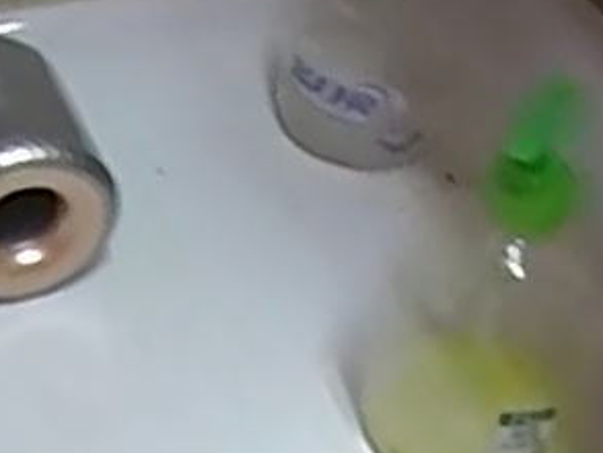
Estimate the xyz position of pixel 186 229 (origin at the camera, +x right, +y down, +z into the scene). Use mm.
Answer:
(-50, 1, 635)

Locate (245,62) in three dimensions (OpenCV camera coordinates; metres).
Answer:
(-0.026, -0.076, 0.673)

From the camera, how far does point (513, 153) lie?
438 millimetres

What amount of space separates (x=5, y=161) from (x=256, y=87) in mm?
161

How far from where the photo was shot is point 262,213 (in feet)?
2.124

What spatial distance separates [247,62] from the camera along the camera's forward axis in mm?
673

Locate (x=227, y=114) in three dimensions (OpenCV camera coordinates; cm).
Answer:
(-3.4, -5.1, 66.5)

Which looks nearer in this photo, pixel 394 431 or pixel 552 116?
pixel 552 116

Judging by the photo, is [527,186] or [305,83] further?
[305,83]

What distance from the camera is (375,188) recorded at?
0.662 metres

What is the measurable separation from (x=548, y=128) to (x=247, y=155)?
0.769 feet

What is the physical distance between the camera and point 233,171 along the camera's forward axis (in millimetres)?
655

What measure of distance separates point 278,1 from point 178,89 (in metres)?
0.068

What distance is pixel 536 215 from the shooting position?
1.516 ft

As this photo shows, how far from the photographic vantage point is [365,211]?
65.3 cm

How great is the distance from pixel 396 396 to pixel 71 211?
14.8cm

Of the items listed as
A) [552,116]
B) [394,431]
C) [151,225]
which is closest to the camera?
[552,116]

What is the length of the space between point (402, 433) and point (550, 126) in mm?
149

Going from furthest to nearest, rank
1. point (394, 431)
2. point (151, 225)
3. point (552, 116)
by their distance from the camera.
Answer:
point (151, 225) → point (394, 431) → point (552, 116)

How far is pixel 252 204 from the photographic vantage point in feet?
2.124

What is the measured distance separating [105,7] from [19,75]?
125mm

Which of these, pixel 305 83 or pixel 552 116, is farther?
pixel 305 83

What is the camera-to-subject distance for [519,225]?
1.519ft
